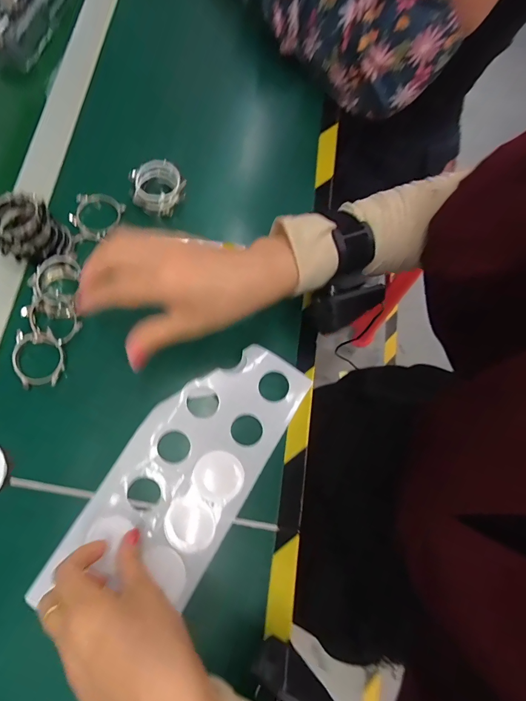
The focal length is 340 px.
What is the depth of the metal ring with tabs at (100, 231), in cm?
35.5
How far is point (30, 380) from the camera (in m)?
0.309
